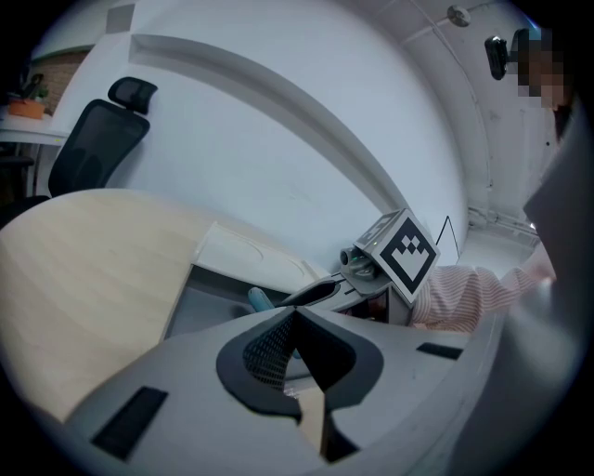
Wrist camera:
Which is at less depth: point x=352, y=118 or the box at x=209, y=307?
The box at x=209, y=307.
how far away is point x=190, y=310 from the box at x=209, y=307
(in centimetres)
2.8 centimetres.
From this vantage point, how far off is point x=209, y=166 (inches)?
24.1 inches.
